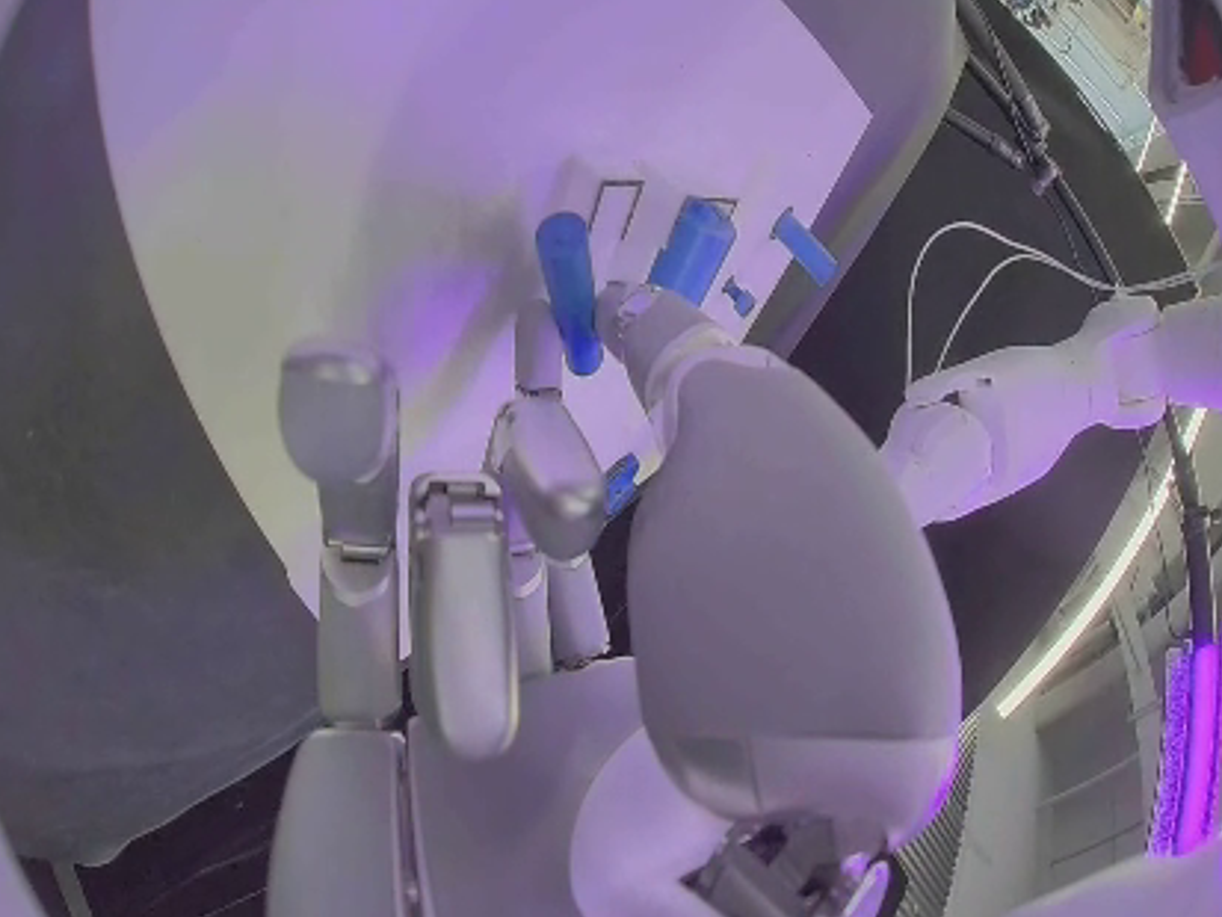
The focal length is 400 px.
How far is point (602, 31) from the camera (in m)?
0.08
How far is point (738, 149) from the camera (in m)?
0.16
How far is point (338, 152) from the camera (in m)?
0.06
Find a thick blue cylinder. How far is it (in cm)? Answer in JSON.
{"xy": [702, 232], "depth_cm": 13.3}
